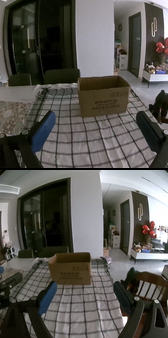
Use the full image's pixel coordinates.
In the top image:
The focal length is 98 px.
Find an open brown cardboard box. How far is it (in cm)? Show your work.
Location: (104, 99)
Endpoints: (78, 97), (129, 94)
Span in the image = sqrt((129 - 78)^2 + (97 - 94)^2) = 51 px
True span: about 22.9 cm
Distance = focal length * true span / span in the image = 98 * 22.9 / 51 = 44.0 cm
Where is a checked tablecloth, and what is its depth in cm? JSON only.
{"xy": [97, 134], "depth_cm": 36.4}
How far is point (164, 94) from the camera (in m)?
0.506
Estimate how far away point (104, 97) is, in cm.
42.3
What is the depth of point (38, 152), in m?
0.256
